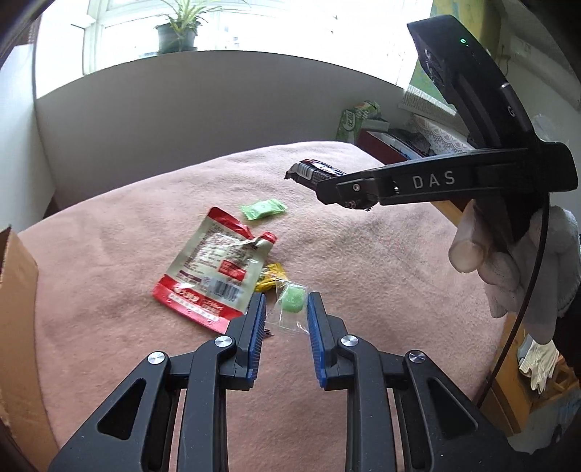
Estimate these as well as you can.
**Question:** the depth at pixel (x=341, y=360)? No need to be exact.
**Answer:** 7 centimetres

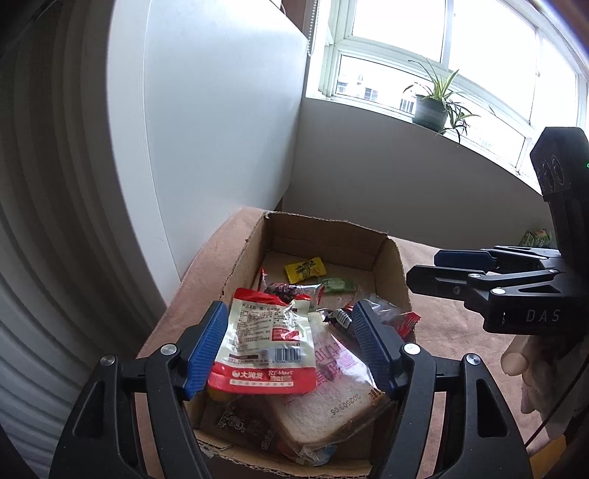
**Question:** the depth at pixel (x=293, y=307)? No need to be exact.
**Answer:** 19 centimetres

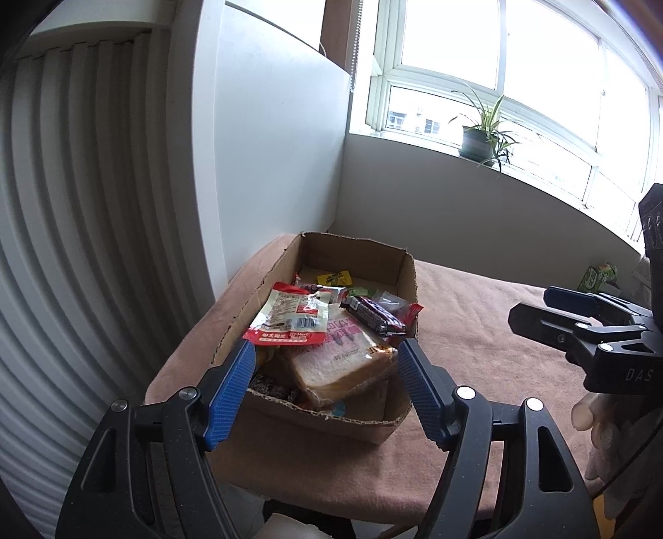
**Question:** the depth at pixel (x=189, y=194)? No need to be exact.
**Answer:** 22 centimetres

